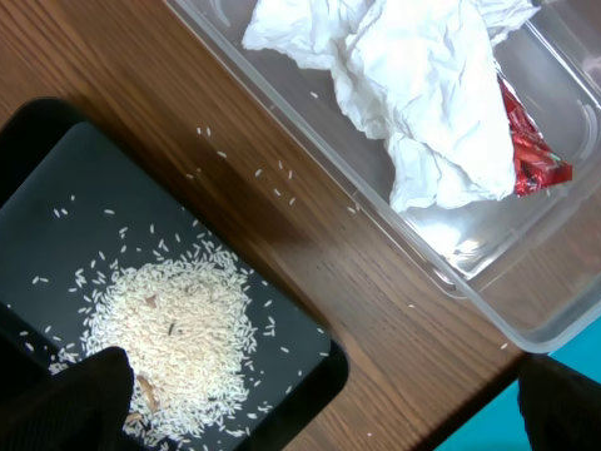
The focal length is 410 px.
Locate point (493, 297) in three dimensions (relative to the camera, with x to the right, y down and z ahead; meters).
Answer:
(0.150, 0.056, 0.305)

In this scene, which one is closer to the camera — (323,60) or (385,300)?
(323,60)

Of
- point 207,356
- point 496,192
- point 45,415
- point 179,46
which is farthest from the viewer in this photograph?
point 207,356

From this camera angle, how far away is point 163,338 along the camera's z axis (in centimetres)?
31.0

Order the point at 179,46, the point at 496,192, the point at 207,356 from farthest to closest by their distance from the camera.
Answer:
1. the point at 207,356
2. the point at 179,46
3. the point at 496,192

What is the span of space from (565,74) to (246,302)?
0.286 meters

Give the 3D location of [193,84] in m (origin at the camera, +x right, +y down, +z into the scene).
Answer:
(-0.075, -0.099, 0.292)

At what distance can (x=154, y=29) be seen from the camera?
0.946ft

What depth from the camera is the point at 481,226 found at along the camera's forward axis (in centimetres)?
29.6

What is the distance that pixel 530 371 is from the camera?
0.089m

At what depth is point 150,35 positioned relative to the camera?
0.948ft

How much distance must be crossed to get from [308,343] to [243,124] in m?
0.170

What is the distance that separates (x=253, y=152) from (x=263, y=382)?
0.175 meters

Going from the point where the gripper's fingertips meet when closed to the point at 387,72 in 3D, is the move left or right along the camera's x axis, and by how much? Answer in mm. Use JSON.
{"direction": "right", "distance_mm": 46}

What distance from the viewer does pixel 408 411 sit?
0.319 m

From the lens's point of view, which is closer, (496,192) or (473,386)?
(496,192)

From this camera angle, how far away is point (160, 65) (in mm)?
291

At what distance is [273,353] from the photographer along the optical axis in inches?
12.27

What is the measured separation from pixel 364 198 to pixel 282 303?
100mm

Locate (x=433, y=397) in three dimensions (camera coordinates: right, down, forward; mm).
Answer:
(107, 138, 317)

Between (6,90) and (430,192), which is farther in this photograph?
(6,90)

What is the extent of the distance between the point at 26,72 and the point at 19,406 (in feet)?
0.990

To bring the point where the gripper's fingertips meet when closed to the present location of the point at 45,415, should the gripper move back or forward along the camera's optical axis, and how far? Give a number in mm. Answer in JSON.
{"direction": "back", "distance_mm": 25}

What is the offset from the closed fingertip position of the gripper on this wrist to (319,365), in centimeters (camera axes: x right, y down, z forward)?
(1.0, 7.3, 21.7)

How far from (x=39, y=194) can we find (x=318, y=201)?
0.652 ft

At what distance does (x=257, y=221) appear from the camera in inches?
11.93

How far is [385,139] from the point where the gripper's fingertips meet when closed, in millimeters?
195
